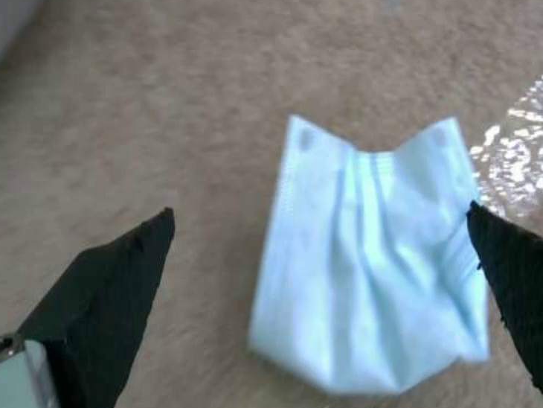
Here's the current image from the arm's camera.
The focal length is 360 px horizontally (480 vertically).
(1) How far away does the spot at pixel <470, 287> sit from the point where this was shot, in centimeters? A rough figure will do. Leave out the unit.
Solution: 15
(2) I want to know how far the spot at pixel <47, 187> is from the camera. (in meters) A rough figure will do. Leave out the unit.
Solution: 0.19
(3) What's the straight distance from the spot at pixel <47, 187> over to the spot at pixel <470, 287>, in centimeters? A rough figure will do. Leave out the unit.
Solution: 20
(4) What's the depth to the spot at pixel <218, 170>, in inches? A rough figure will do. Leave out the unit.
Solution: 7
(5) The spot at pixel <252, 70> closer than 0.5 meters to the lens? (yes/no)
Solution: Yes
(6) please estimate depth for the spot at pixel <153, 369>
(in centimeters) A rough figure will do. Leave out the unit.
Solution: 15
